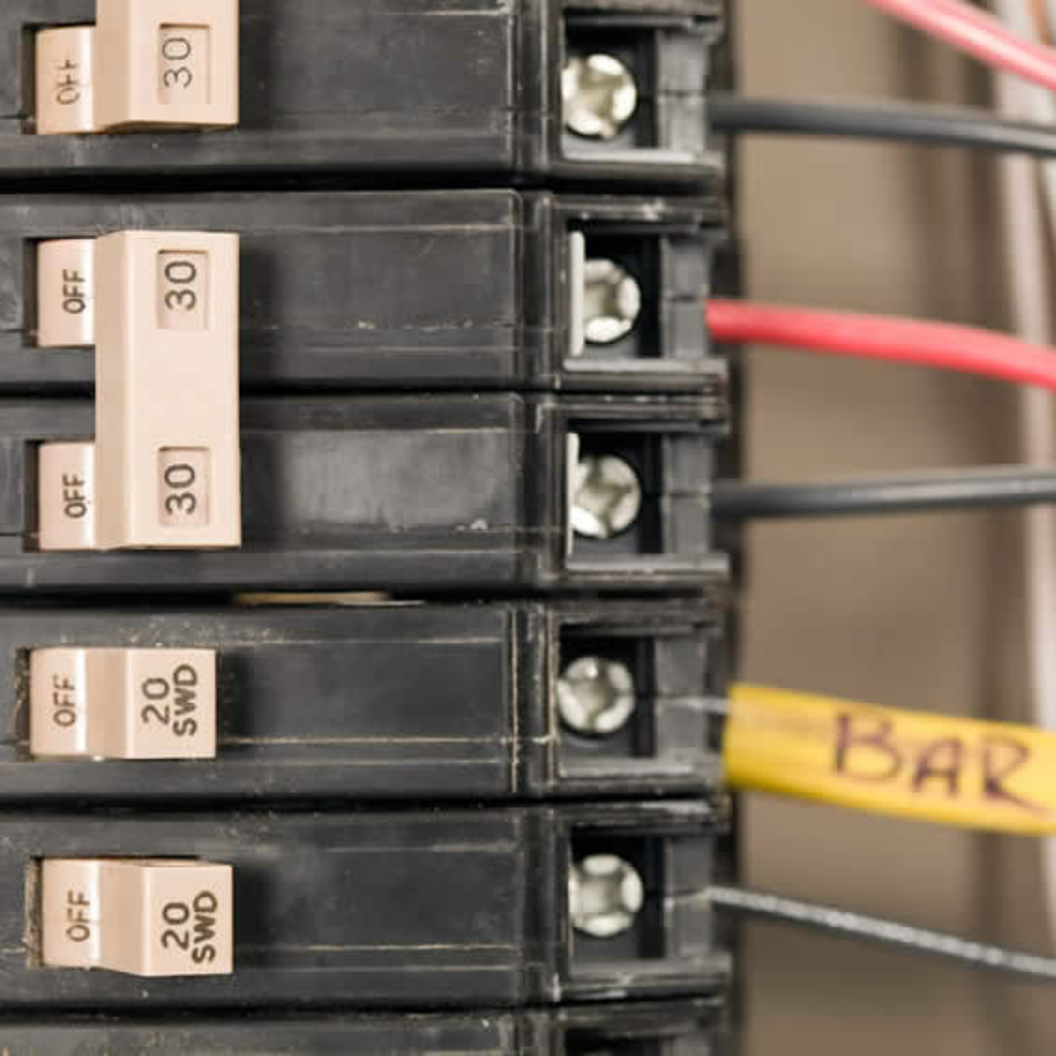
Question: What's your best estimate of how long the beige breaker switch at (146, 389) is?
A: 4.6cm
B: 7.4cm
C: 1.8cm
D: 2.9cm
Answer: D

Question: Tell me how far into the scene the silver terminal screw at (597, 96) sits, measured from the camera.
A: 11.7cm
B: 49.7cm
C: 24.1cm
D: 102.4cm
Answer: C

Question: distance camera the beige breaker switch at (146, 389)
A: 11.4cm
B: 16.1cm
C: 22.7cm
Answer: C

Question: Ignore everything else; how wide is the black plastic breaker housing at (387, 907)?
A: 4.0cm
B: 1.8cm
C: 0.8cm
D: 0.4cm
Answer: B

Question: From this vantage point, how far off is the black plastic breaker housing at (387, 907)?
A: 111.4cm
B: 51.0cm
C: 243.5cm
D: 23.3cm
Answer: D

